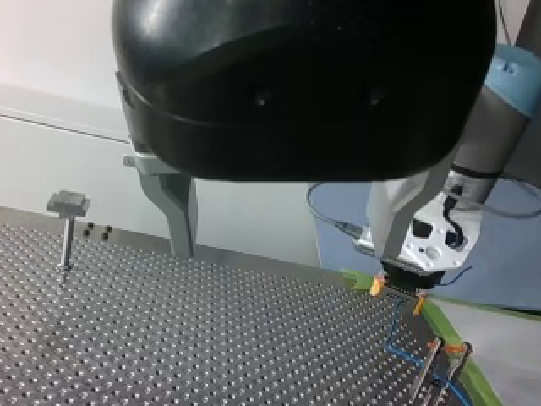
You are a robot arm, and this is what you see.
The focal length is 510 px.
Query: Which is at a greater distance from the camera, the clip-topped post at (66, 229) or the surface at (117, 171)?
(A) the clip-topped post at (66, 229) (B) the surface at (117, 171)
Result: B
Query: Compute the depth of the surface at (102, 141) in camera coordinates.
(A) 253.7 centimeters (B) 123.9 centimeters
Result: B
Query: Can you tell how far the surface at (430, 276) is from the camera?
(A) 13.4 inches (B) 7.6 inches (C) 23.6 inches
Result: C
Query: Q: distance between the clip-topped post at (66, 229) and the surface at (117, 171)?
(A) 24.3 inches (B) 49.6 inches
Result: A
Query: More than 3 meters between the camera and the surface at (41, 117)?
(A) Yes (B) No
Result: B
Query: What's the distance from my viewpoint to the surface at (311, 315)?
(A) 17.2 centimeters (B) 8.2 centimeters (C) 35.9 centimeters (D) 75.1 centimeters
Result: D
